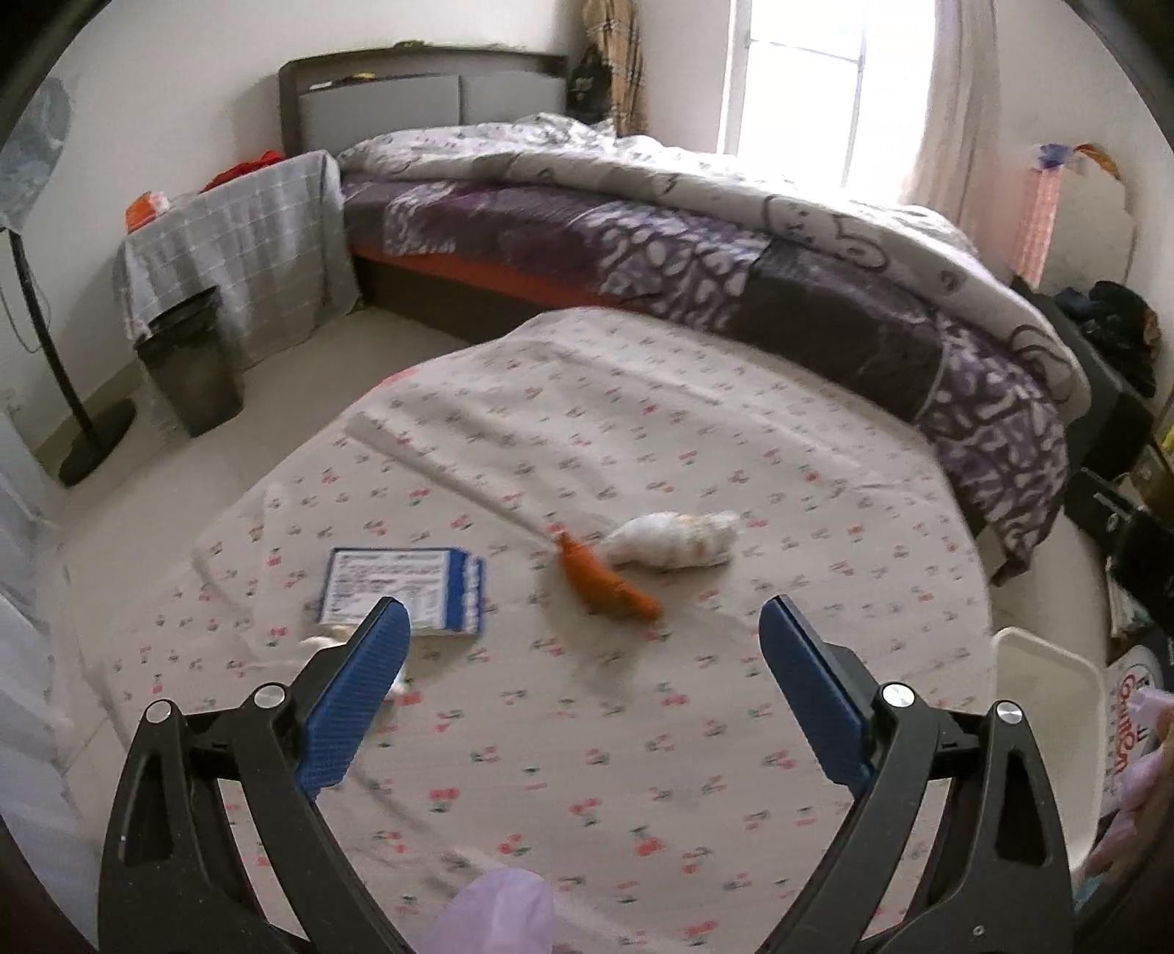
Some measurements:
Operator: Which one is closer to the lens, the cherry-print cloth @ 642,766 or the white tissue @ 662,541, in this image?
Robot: That would be the cherry-print cloth.
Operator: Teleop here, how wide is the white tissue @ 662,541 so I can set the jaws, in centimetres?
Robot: 3.6 centimetres or so.
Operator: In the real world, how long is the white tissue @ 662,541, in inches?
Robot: Maybe 3.4 inches.
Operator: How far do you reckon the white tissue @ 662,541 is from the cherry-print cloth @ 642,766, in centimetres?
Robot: It's about 13.6 centimetres.
